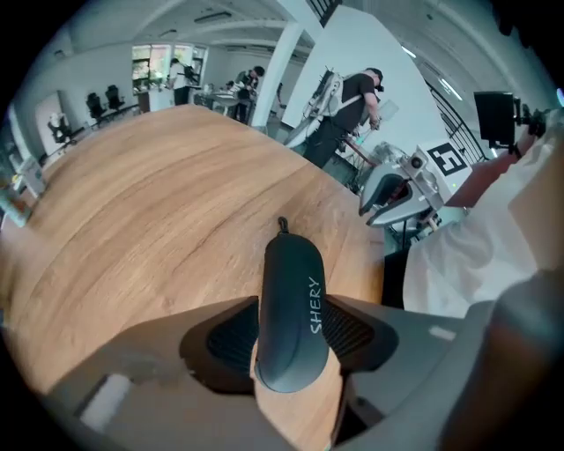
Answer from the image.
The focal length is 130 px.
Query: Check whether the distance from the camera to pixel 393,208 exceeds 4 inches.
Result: yes
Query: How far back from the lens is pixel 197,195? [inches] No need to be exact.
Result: 7 inches
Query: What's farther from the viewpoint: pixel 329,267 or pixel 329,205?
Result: pixel 329,205
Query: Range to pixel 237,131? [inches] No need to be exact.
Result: 14 inches
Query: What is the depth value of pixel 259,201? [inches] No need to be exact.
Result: 9 inches
